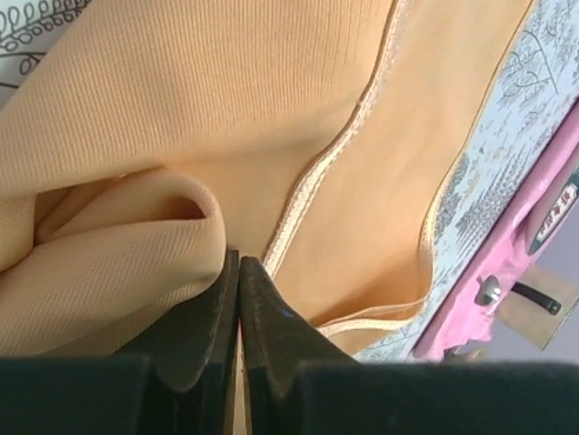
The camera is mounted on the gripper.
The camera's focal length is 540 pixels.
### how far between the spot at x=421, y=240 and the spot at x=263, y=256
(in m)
0.138 m

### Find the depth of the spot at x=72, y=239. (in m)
0.094 m

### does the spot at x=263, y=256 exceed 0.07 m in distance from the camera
yes

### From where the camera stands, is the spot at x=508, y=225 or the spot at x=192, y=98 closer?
the spot at x=192, y=98

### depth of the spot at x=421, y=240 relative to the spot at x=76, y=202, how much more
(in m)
0.182 m

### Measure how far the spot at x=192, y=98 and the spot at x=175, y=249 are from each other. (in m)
0.027 m

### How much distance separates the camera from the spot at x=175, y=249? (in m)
0.096 m

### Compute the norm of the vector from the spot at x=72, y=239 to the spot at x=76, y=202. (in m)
0.007 m

